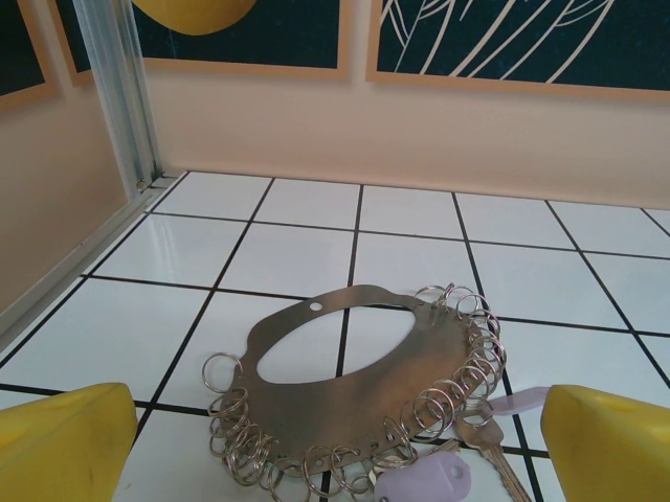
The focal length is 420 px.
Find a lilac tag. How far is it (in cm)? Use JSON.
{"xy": [438, 478], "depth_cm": 19.8}
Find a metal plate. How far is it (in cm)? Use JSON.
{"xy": [336, 412], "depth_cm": 22.6}
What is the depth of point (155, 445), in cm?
20.7
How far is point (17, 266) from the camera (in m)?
0.35
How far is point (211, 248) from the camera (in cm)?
35.2
